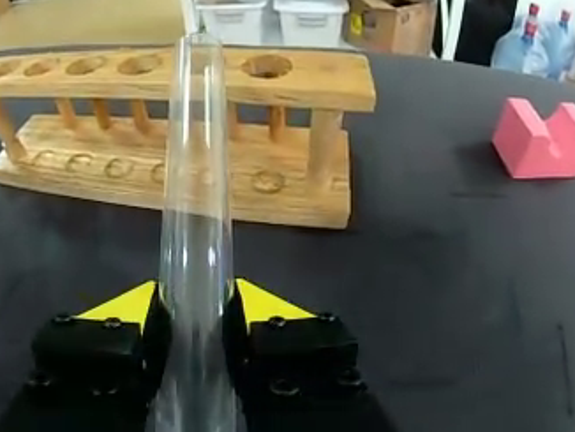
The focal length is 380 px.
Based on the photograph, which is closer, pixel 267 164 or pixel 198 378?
pixel 198 378

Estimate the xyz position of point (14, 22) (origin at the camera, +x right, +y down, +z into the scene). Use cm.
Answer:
(-235.5, -165.8, 229.6)

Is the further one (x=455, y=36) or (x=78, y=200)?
(x=455, y=36)

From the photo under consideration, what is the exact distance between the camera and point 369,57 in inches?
12.90

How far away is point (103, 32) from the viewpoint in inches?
80.41

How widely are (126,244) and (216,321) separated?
116 millimetres

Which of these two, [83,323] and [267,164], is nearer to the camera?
[83,323]

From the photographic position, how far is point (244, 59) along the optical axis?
150 millimetres

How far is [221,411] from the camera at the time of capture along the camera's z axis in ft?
0.300

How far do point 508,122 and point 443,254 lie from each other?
0.116 metres

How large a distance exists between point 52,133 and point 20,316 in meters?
0.135

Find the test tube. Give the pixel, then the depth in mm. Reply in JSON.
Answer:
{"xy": [193, 270], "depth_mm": 98}

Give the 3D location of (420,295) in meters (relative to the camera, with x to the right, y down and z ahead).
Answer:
(0.069, 0.042, 0.181)

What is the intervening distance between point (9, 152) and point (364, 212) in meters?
0.231

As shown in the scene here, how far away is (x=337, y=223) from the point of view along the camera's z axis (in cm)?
19.9

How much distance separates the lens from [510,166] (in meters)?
0.232

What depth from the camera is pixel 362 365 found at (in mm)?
158

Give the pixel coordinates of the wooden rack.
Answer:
(157, 134)

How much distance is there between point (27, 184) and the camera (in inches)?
8.06
